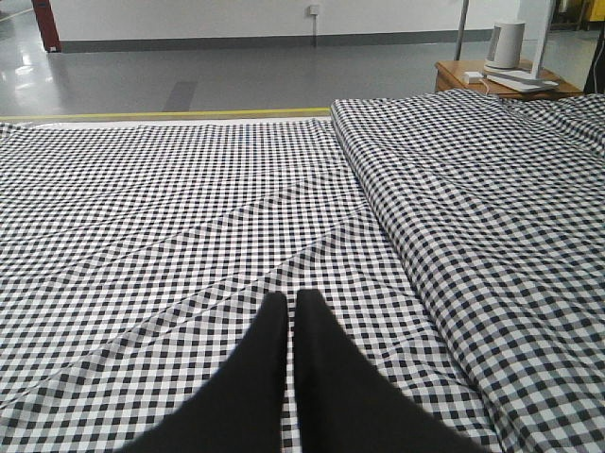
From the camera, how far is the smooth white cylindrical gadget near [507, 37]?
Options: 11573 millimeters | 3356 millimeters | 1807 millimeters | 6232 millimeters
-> 1807 millimeters
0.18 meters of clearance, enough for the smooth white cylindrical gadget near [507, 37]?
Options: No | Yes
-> Yes
